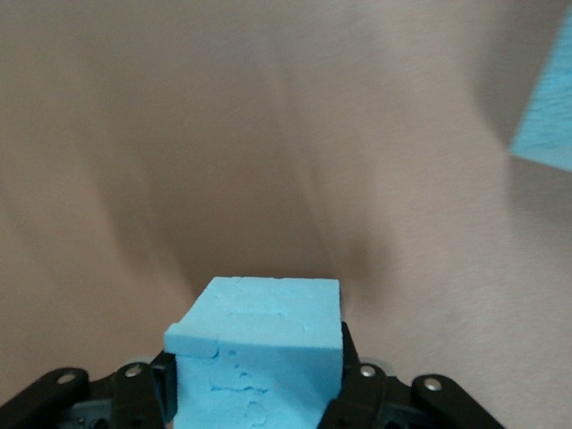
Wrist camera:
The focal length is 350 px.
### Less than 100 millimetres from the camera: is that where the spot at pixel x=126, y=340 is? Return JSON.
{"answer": false}

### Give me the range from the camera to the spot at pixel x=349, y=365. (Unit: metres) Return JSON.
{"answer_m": 0.122}

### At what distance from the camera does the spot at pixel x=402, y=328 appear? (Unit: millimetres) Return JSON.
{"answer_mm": 167}

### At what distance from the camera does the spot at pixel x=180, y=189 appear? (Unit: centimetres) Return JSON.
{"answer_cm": 18.2}

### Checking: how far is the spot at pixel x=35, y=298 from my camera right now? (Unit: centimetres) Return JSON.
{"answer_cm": 21.4}

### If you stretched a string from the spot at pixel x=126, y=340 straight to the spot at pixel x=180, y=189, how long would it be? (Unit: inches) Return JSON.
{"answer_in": 3.9}

